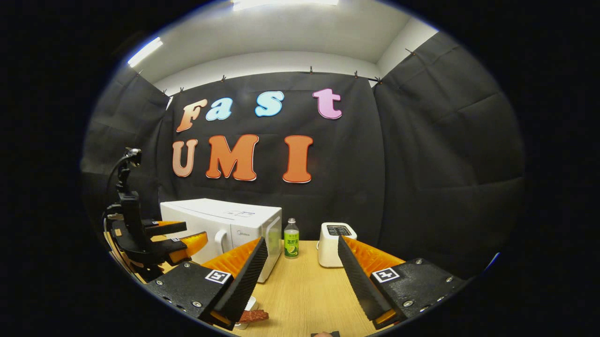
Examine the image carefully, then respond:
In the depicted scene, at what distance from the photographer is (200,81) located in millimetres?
1192

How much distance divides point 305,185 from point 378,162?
470mm

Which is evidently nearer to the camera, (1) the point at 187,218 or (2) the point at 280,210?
(1) the point at 187,218

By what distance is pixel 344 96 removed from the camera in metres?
0.864

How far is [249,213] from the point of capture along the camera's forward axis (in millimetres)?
456

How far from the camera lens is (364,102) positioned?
0.854 m

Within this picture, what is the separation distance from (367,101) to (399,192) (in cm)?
71.6

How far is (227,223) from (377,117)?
1.045 m

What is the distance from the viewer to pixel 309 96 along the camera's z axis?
86.0cm

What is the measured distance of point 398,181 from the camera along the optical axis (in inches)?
27.91

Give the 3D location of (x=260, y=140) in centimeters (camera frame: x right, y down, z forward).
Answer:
(-23.4, -21.7, 83.4)

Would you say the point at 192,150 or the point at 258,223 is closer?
the point at 258,223

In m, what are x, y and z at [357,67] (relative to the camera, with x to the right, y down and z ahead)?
(0.718, -1.499, 1.289)

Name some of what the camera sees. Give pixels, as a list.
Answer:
- wooden worktop (304, 295)

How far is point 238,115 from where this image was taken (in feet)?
2.798

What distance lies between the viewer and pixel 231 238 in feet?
1.075

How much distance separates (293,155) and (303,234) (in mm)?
518

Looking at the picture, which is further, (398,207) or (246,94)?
(246,94)
